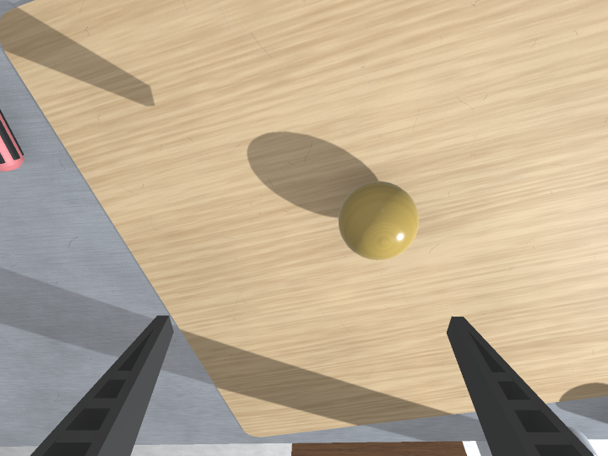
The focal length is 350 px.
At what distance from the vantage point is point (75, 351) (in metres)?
0.273

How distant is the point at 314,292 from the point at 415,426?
0.175m

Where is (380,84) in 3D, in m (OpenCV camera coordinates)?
(0.036, -0.067, 0.165)

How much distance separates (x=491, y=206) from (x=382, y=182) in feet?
0.229

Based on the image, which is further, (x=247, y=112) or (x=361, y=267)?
(x=361, y=267)

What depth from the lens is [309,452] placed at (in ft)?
4.308

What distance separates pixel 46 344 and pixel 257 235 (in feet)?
0.652

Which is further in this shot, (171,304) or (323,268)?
(171,304)

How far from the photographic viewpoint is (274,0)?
0.149 meters

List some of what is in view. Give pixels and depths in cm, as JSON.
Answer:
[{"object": "ball", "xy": [378, 220], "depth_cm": 16.0}]

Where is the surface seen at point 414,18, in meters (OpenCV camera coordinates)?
(0.047, -0.090, 0.151)

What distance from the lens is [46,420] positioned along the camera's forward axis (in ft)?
1.063

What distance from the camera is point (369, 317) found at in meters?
0.241

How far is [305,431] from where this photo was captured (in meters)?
0.318

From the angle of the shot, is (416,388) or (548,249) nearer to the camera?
(548,249)

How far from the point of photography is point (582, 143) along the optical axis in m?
0.176

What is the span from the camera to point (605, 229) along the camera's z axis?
200 mm

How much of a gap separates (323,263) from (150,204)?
10.7cm
